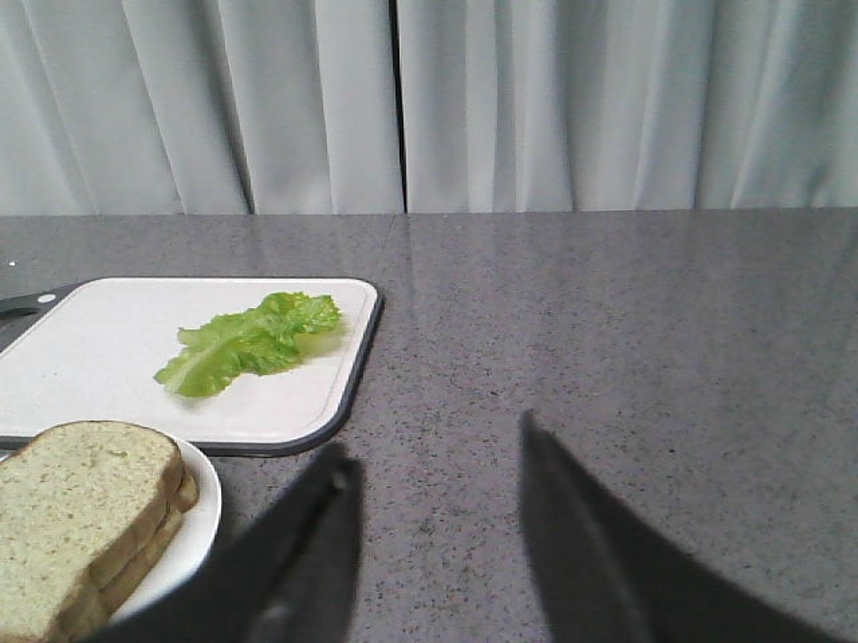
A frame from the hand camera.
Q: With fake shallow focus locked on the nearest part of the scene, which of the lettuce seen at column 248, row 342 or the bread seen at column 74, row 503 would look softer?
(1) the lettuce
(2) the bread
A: 1
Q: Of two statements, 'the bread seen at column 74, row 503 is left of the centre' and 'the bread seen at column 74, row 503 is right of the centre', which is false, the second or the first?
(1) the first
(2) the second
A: 2
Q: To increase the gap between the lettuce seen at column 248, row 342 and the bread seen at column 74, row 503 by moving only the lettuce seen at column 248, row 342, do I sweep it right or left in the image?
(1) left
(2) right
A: 2
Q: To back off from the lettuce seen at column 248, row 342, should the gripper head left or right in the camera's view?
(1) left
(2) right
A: 2
